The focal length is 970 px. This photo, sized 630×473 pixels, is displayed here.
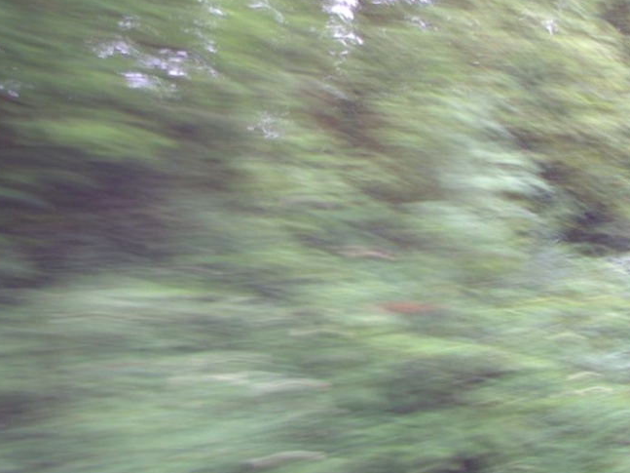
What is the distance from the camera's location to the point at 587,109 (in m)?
7.26

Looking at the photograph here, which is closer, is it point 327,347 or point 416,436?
point 327,347

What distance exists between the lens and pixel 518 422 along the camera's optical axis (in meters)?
6.06

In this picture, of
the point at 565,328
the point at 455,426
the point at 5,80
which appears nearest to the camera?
the point at 5,80

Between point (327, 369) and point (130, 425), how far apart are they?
1.14 meters

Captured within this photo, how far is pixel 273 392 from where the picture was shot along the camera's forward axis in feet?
18.3

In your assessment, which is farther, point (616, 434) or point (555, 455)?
point (616, 434)

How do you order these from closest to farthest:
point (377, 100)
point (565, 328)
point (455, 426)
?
1. point (455, 426)
2. point (565, 328)
3. point (377, 100)

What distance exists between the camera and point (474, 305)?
6.72m

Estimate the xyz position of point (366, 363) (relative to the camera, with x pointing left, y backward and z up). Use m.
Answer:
(-0.30, -5.96, -0.75)

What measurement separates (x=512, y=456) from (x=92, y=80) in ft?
12.1

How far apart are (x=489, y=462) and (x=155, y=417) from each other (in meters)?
3.07

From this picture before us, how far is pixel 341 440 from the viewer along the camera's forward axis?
5447 millimetres

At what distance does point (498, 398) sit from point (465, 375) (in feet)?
0.93

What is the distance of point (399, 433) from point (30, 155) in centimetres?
288

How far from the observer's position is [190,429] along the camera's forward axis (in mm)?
4397

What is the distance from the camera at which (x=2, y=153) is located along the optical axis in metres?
4.58

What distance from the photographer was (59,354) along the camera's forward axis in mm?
4324

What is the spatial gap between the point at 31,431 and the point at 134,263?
193 centimetres

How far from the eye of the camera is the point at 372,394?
224 inches

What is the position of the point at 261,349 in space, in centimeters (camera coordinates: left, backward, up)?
(32, -549, -62)

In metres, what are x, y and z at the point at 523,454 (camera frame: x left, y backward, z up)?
(-1.38, -6.67, -1.42)
